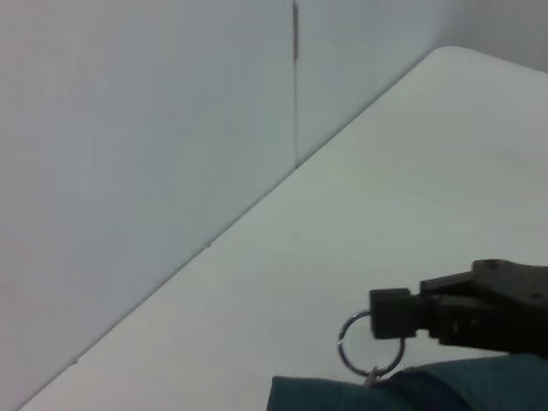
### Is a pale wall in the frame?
Yes.

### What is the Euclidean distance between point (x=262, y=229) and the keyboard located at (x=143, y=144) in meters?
Not in frame.

